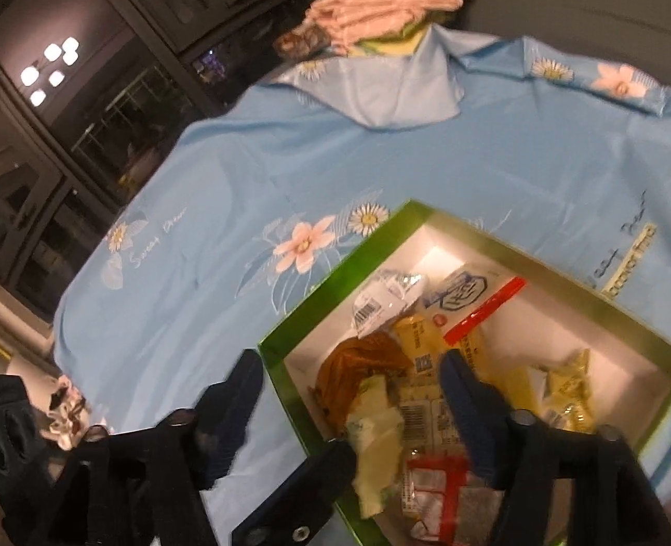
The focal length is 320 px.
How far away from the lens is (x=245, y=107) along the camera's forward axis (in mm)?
576

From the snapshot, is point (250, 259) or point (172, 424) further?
point (250, 259)

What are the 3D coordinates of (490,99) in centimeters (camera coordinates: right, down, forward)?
(26.6, -30.3, 45.2)

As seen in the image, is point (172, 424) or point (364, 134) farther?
point (364, 134)

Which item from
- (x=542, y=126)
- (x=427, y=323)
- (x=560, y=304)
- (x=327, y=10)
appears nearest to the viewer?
(x=560, y=304)

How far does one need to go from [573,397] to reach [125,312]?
29.95 inches

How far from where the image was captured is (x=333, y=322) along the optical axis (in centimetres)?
30.7

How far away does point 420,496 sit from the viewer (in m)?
0.168

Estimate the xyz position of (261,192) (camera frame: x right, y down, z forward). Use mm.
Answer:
(-147, -159, 608)

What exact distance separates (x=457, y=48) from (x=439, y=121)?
0.159 meters

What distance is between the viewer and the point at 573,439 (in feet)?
0.191

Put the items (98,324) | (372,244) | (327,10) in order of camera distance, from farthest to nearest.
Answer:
(98,324) > (327,10) > (372,244)

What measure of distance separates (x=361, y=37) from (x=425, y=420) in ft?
2.203

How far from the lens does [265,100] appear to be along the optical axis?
57.2cm

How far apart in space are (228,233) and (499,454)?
60.5 cm

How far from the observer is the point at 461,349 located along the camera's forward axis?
0.680ft

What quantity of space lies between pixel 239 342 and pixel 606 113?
618mm

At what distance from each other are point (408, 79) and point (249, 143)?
1.092ft

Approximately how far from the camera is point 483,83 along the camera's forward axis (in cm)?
45.8

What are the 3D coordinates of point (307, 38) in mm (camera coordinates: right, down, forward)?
(-67, -490, 538)

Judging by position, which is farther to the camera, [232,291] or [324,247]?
[232,291]

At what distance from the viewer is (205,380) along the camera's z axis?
1.340ft

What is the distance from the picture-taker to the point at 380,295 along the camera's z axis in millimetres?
261
